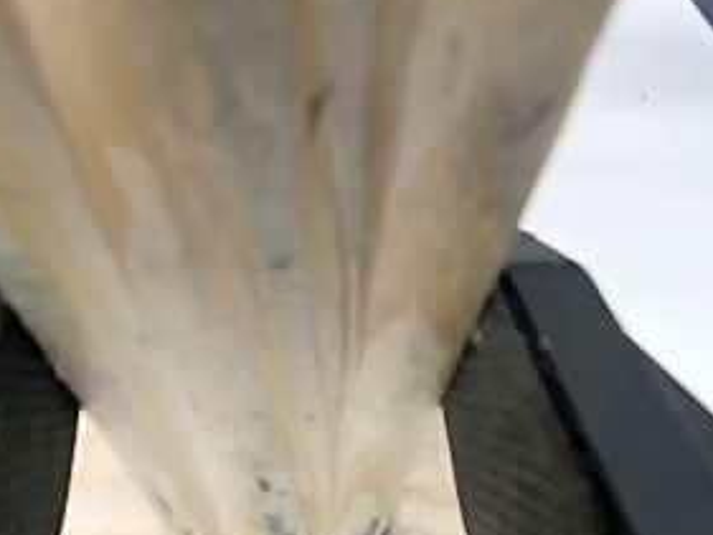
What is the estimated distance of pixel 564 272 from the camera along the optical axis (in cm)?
7.2

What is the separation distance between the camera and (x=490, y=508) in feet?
0.24

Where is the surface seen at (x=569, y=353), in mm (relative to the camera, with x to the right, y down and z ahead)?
(17, 7, 64)

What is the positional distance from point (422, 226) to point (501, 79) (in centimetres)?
1.4

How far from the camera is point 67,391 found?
0.261 ft

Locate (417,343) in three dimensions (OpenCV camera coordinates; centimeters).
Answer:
(0.6, 0.7, 7.5)

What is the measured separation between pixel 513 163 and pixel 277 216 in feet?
0.06

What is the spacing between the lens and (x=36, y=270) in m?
0.06

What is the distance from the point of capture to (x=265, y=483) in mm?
97

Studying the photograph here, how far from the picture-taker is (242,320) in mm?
66

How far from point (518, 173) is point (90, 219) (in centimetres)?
3.2

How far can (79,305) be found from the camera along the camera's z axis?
0.212 ft

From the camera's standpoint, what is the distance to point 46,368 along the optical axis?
0.07 meters

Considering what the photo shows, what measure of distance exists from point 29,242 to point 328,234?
2.3 cm

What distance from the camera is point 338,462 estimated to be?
9.5 centimetres

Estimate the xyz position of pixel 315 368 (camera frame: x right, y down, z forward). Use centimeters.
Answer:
(-0.4, 1.0, 7.4)
